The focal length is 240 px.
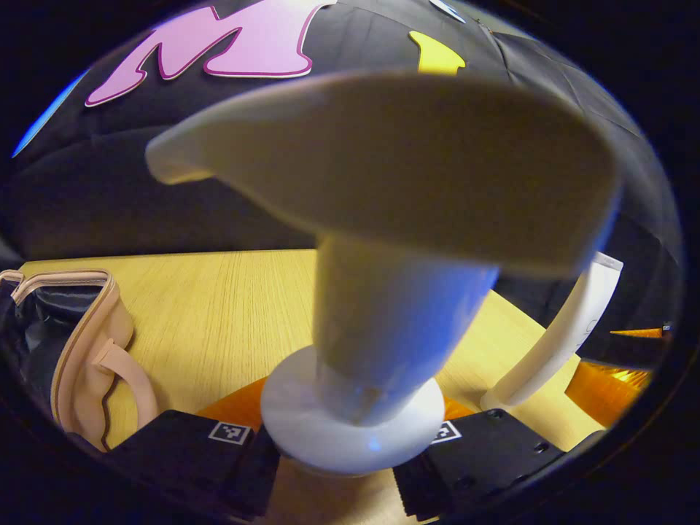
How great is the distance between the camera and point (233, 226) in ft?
1.18

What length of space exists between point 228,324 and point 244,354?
0.05m

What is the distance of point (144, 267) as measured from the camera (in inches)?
11.65

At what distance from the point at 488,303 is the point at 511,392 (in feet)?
0.81

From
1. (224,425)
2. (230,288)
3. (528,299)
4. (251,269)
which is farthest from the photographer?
(528,299)

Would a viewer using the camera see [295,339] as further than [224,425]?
Yes

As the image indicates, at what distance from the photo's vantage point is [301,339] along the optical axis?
236mm

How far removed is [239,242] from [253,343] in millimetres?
239

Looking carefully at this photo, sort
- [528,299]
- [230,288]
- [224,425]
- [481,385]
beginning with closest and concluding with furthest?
1. [224,425]
2. [481,385]
3. [230,288]
4. [528,299]

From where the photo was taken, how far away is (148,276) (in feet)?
0.92

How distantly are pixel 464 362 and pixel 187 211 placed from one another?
450mm

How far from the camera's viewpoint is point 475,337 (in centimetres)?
25.8

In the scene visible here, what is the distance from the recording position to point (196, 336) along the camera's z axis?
0.672ft

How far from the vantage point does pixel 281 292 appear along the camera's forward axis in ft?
1.02

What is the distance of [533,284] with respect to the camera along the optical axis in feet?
1.67

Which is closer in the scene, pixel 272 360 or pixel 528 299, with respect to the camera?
pixel 272 360

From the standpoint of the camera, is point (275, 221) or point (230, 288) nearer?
point (230, 288)

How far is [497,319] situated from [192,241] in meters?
0.53

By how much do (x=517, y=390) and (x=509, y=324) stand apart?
210 mm

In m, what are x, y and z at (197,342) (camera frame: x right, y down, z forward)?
(-0.160, 0.095, 0.198)

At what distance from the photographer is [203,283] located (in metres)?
0.30

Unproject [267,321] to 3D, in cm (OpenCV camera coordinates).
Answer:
(-9.4, 7.7, 25.1)

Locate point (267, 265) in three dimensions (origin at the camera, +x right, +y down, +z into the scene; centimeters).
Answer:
(-13.5, 0.4, 37.4)
